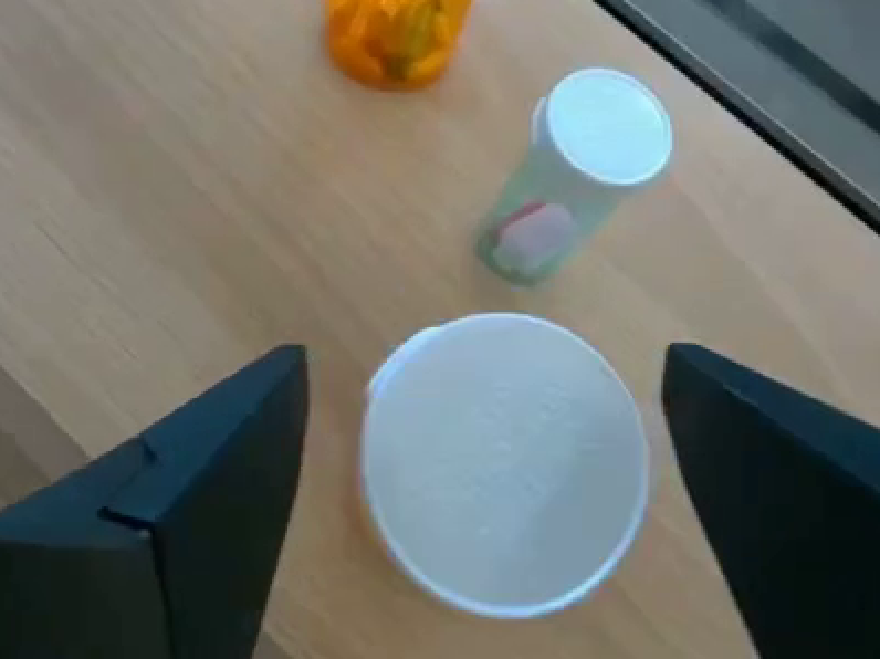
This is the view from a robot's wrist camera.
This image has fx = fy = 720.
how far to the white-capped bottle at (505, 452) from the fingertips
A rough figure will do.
1 cm
